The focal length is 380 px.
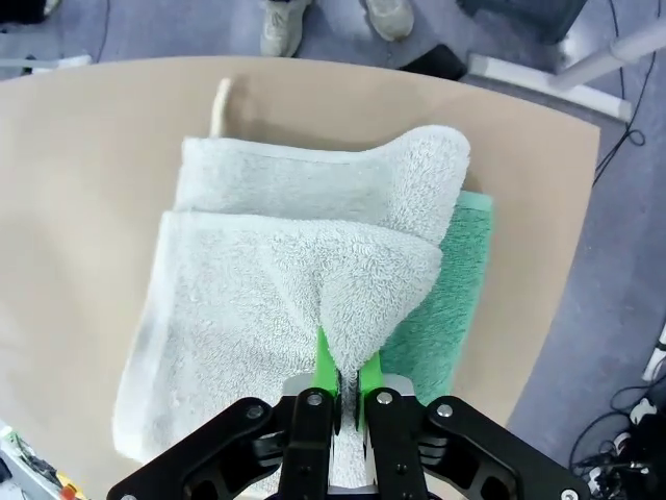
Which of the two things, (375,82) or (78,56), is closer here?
(375,82)

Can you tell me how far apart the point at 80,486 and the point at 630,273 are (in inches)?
58.51

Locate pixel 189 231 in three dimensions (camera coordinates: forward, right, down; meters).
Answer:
(0.184, -0.074, -0.014)

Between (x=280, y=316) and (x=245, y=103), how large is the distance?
0.440ft

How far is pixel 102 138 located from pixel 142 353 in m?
0.177

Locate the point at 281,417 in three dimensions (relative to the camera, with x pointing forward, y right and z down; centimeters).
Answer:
(10.1, -1.5, 4.5)

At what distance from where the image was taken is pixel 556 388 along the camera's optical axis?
110.3 centimetres

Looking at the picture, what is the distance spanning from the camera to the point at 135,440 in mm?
175

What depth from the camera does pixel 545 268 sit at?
19.3cm

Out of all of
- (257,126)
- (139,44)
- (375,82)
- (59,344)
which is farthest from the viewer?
(139,44)

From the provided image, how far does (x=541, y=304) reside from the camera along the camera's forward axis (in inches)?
7.80

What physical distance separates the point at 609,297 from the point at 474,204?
1.157 metres

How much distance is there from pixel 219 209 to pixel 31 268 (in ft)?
0.926

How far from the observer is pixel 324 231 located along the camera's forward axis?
141 millimetres

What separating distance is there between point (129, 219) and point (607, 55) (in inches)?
29.42

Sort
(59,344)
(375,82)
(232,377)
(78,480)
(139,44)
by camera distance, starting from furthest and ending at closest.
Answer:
1. (139,44)
2. (78,480)
3. (59,344)
4. (375,82)
5. (232,377)

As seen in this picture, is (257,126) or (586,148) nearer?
(586,148)

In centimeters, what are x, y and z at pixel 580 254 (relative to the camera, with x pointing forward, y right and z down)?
(98.1, 74.6, -1.1)

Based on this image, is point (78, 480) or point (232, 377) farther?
point (78, 480)

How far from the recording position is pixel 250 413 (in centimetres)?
9.7

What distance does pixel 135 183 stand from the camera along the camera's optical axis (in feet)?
0.807

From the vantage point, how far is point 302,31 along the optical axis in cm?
99.0

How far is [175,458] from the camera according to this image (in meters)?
0.079
